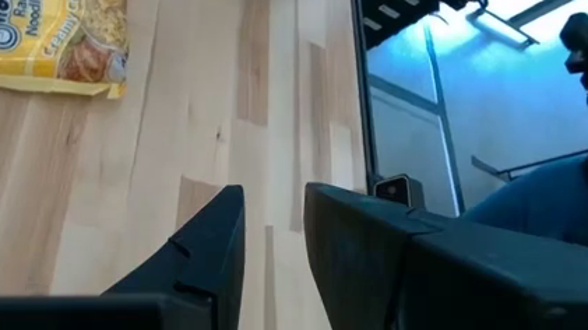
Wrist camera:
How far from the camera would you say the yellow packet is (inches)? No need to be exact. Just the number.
13
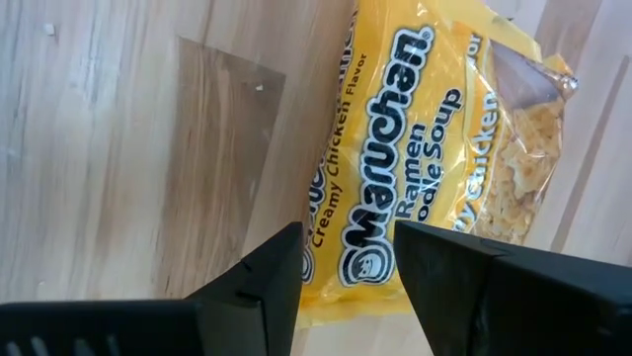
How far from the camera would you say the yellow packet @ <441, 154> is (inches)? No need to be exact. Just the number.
5
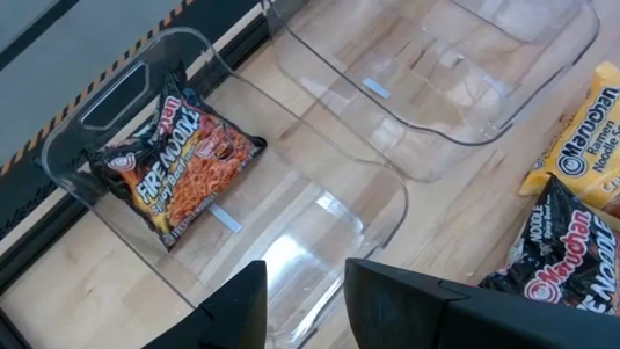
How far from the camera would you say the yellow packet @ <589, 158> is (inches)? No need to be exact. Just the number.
13
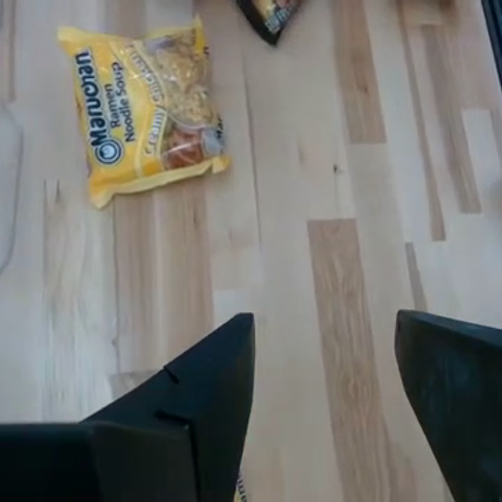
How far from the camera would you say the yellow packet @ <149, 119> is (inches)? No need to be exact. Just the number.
14
